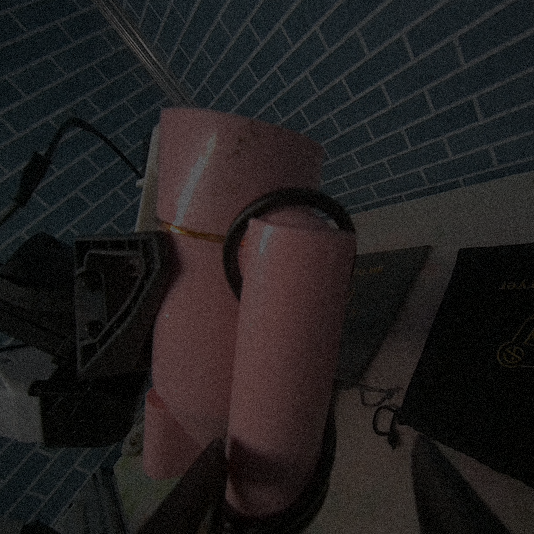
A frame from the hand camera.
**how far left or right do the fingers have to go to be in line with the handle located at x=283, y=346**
Left: 0.9 centimeters.

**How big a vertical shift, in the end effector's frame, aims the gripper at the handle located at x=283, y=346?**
Up: 3.4 centimeters.

